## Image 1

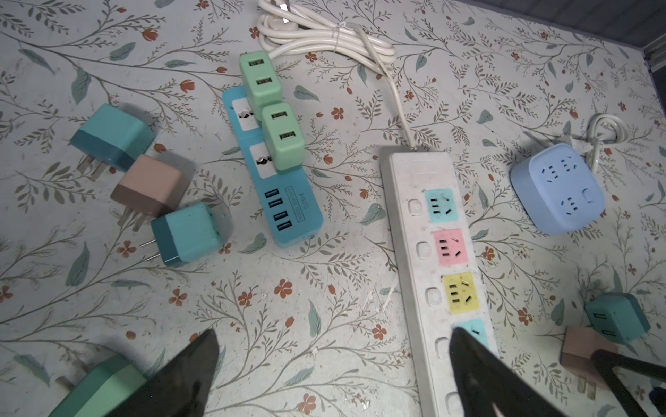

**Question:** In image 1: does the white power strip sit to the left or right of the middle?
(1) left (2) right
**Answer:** 2

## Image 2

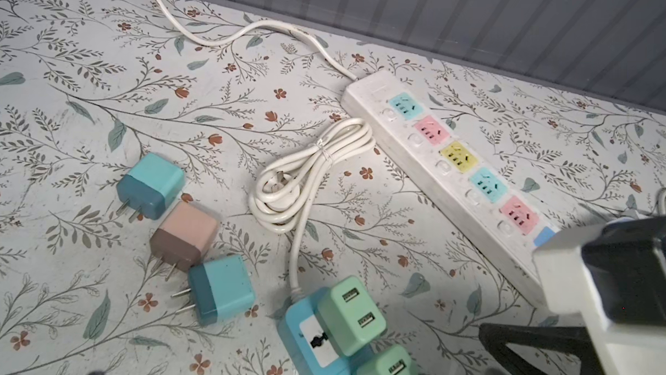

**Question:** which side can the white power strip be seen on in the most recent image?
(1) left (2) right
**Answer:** 2

